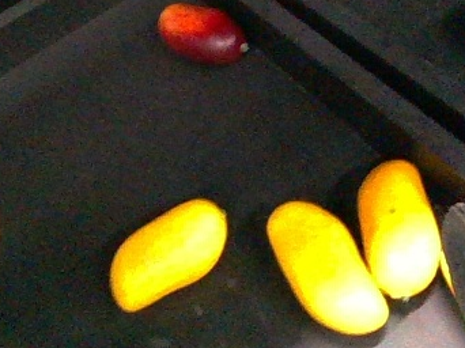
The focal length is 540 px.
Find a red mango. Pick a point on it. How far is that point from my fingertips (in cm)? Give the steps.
Where the fingertips would meet: pixel (218, 220), depth ≈ 10.0 cm
Red mango: pixel (201, 31), depth ≈ 63.4 cm
Ahead = object depth - fingertip depth = 63.4 - 10.0 = 53.4 cm
Right of the fingertips ≈ 2.3 cm
Down from the fingertips ≈ -10.1 cm
Total distance = sqrt(ahead^2 + right^2 + down^2) = sqrt(53.4^2 + 2.3^2 + (-10.1)^2) = 54.4 cm
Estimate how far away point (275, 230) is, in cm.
46.8
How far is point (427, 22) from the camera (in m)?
0.613
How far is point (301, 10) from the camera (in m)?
0.599
